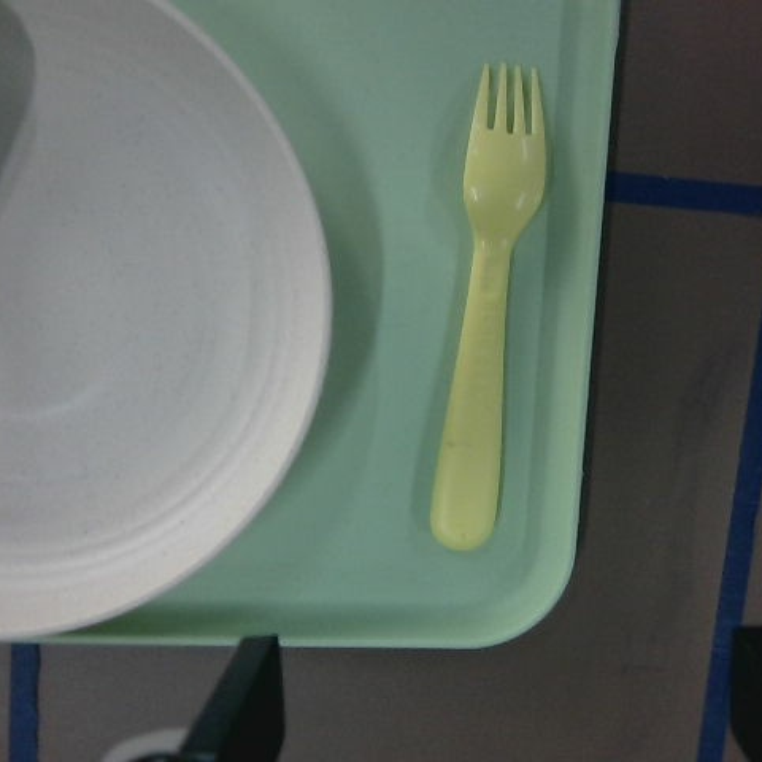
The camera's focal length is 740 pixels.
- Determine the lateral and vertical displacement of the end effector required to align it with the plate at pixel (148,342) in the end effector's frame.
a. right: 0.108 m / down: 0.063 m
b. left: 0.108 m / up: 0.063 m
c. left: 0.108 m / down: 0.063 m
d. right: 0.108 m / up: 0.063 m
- b.
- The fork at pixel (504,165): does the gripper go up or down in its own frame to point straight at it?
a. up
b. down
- a.
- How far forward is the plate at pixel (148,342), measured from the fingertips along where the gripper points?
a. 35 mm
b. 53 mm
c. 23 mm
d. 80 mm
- d.
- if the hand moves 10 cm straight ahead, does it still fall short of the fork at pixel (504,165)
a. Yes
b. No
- b.
